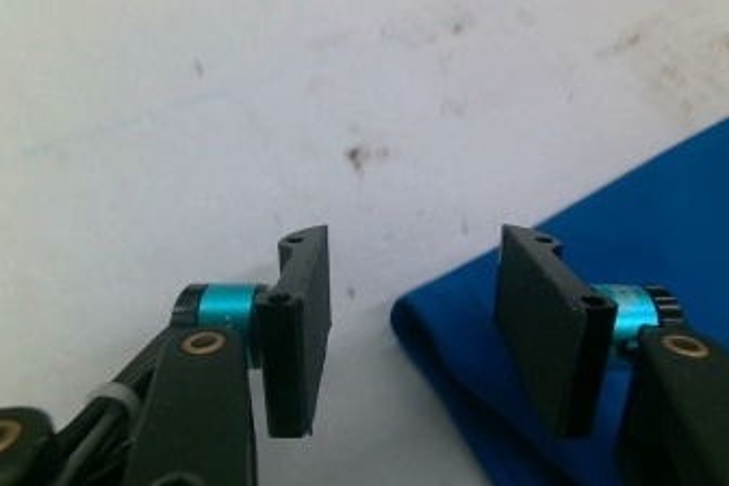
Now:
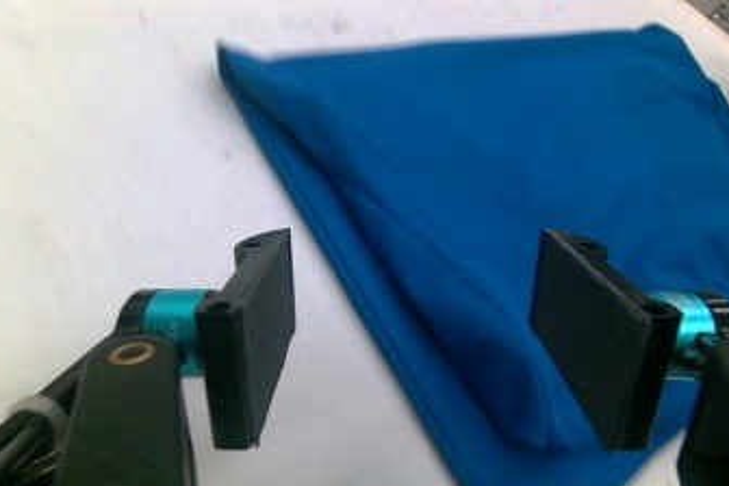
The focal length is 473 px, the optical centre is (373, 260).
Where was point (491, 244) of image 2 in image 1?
out of view
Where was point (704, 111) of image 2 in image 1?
out of view
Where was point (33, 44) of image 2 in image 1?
[65, 151]
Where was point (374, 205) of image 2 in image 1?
hidden
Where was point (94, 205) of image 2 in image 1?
hidden
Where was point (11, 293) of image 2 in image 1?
out of view
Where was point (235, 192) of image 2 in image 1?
[372, 360]
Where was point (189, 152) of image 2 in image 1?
hidden
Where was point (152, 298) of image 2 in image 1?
on the gripper
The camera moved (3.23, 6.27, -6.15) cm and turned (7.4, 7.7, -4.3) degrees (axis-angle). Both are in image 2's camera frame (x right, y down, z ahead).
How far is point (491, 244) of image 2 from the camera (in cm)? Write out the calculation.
In image 1: out of view, so can't triangulate
Depth by eye: about 19.2 cm
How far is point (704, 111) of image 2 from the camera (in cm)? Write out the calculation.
In image 1: out of view, so can't triangulate
Depth by eye: about 32.2 cm
